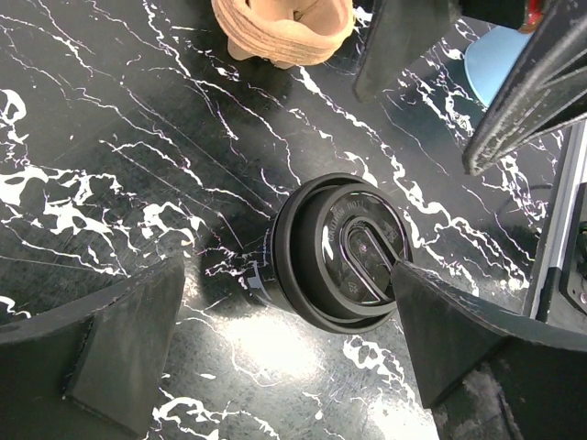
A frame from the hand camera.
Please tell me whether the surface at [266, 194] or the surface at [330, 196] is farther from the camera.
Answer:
The surface at [266, 194].
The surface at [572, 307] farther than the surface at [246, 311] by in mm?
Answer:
Approximately 195 mm.
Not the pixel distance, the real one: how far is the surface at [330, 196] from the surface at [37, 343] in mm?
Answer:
Approximately 141 mm.
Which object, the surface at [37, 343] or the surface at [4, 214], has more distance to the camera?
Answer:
The surface at [4, 214].
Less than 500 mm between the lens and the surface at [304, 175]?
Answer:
Yes.
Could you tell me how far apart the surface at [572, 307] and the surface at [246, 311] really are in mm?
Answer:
Approximately 447 mm.
